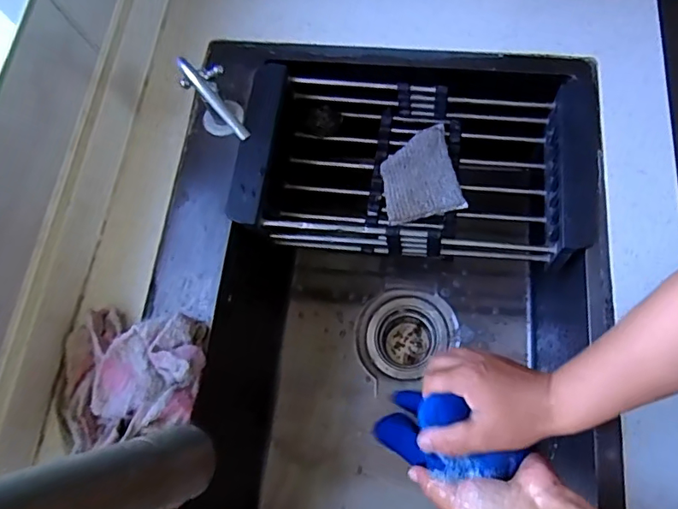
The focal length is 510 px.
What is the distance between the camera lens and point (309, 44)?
610mm

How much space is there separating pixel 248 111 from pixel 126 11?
164 mm

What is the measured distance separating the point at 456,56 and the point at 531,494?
0.461 m

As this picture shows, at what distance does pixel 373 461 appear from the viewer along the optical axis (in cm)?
64.3

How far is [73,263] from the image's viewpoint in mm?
542

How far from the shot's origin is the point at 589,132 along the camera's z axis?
20.40 inches

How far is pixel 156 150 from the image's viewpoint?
1.925ft

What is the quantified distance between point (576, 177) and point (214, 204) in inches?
14.97

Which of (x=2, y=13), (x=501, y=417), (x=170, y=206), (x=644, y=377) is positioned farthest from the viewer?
(x=170, y=206)

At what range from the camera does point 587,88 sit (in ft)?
1.762

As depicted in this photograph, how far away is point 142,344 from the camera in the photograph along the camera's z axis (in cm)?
48.5

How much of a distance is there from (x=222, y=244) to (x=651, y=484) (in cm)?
45.5

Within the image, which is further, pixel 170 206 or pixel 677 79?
pixel 677 79

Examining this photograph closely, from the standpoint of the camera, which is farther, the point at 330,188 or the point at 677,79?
the point at 677,79

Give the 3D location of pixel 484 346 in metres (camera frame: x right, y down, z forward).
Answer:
(0.198, 0.124, 0.665)

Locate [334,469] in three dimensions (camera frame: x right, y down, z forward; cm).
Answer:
(0.0, 26.5, 64.6)

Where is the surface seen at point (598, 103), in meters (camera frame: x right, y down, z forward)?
(0.292, -0.170, 0.528)

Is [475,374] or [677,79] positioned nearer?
[475,374]

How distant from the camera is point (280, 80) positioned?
0.599m

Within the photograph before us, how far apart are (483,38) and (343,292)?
432mm

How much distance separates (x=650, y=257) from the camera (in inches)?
17.98

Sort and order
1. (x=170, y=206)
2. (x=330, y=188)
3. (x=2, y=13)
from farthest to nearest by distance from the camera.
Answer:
(x=330, y=188), (x=170, y=206), (x=2, y=13)

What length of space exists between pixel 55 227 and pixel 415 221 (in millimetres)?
357
